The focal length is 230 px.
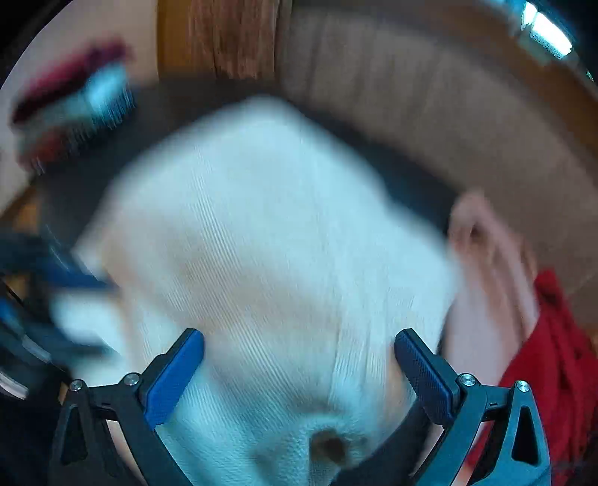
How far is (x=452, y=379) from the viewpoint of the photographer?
0.067m

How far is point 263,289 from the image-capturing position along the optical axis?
0.138 m

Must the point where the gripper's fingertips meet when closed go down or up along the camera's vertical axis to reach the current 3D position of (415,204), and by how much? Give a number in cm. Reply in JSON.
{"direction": "up", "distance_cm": 11.1}

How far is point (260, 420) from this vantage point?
0.336 ft

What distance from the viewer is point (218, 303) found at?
0.433ft

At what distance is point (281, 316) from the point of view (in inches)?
5.16

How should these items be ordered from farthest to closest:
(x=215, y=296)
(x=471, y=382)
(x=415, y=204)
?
(x=415, y=204) > (x=215, y=296) > (x=471, y=382)

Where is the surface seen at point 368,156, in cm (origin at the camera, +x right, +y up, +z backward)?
(11.8, 16.4, -34.6)

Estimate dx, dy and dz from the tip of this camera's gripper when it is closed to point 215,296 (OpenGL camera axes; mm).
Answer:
(-51, 11, -4)

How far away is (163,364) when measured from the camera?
8.2 centimetres

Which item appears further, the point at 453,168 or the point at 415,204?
the point at 453,168

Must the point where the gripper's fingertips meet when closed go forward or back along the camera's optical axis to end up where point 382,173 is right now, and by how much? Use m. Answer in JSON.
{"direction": "forward", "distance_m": 0.198}

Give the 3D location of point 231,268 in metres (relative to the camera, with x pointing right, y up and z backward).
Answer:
(-0.042, -0.008, -0.142)

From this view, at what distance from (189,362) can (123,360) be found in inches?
2.54

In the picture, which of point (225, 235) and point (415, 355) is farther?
point (225, 235)

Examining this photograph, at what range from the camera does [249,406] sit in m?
0.106

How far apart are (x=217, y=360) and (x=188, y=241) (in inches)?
3.26

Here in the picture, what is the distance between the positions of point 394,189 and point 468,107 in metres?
0.356

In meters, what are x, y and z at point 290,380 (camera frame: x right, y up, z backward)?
(-0.004, -0.070, -0.115)

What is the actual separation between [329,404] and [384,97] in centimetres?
67.3

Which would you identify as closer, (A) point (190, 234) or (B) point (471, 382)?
(B) point (471, 382)

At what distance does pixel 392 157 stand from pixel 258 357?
0.384 meters

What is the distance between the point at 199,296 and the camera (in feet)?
0.438

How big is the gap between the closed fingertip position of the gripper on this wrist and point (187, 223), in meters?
0.104

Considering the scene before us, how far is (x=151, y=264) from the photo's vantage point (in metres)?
0.142

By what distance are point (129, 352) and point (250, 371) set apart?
88 millimetres

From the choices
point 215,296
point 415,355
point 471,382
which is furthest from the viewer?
point 215,296
